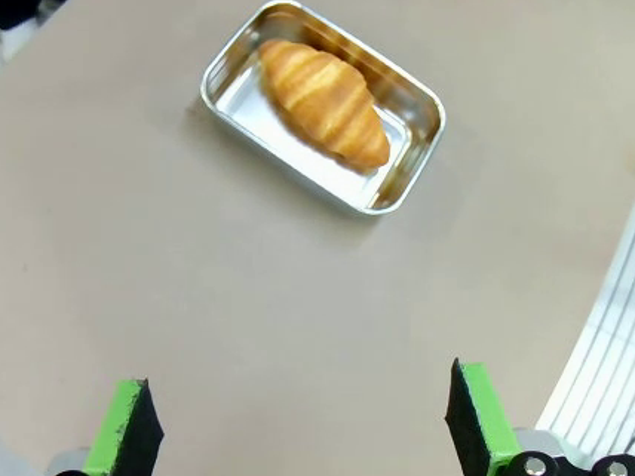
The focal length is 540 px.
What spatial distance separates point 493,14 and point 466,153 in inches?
7.14

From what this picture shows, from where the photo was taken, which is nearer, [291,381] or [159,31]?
[291,381]

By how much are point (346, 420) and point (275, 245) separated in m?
0.16

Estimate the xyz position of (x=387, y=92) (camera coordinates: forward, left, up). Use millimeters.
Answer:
(465, -63, 129)

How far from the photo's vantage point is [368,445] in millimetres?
433

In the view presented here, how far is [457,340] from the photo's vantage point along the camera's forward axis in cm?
46.7

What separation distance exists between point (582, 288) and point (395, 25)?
32.7 centimetres

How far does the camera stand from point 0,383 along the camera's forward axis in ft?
1.23

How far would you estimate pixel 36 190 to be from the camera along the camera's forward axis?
16.10 inches

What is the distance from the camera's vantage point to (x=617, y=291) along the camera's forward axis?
2.243 feet

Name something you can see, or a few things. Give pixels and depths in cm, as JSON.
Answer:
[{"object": "croissant", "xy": [324, 103], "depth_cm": 43.5}]

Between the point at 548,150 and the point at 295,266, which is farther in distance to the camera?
the point at 548,150

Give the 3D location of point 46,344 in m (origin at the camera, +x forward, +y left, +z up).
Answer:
(0.390, 0.216, -0.087)

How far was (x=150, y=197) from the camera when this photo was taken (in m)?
0.43

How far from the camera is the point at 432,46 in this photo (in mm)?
518

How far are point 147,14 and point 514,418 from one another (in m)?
0.51

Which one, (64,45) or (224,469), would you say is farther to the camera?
(64,45)

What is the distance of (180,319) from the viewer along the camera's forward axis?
1.371ft
